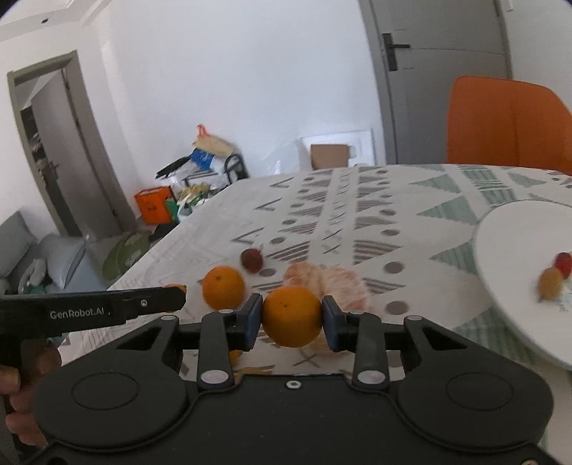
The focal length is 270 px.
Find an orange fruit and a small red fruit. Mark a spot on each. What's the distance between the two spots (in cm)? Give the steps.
Orange fruit: at (290, 310), depth ≈ 11.8 cm
Small red fruit: at (251, 259), depth ≈ 27.3 cm
Gap in the image plane ≈ 4.4 cm
Depth gap = 27.3 - 11.8 = 15.5 cm
Straight-line distance = √(gap in the image plane² + depth gap²) = √(4.4² + 15.5²) = 16.1 cm
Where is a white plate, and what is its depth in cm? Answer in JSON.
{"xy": [519, 239], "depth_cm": 19.2}
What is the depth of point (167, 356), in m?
0.07
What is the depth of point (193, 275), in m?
0.29
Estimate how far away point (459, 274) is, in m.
0.20
